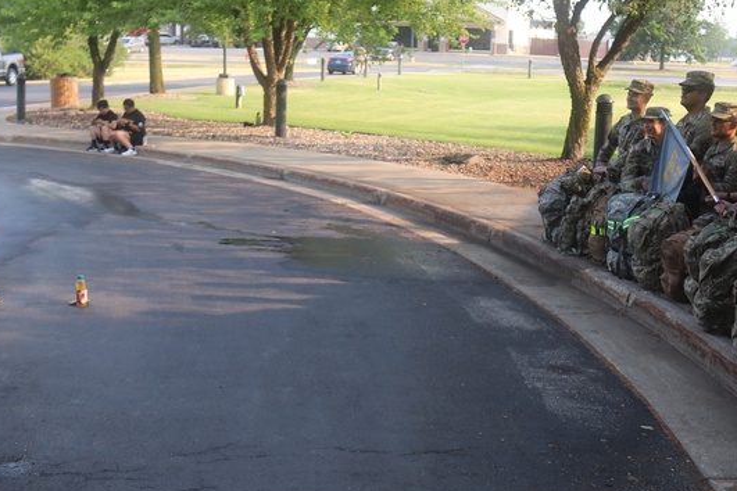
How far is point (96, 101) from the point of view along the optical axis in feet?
101

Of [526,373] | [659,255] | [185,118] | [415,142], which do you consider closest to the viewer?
[526,373]

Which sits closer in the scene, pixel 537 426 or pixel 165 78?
pixel 537 426

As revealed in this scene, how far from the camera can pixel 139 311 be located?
9.33 metres

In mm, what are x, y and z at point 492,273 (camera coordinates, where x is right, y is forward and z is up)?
(1184, 11317, -273)

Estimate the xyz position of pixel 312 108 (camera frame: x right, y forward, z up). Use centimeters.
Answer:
(-164, 3556, 406)

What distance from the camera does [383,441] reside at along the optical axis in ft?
20.4

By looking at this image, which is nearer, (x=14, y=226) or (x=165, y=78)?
(x=14, y=226)

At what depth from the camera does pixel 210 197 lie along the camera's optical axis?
651 inches

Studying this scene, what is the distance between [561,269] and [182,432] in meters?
5.66

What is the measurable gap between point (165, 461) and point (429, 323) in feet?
11.6

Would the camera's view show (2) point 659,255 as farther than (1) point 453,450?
Yes

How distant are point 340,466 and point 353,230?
320 inches

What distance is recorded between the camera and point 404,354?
26.5 ft

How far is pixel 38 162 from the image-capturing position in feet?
69.0

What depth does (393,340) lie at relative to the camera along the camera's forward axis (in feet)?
27.8

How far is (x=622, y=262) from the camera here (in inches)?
395

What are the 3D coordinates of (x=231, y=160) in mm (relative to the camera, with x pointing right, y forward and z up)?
(-2415, 21153, 1501)

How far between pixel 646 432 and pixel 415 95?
38.3 m

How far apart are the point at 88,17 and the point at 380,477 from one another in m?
22.1

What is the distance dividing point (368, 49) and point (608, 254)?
1717 cm

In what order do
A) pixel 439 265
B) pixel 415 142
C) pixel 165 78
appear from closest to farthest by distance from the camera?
pixel 439 265, pixel 415 142, pixel 165 78

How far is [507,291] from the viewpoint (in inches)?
414
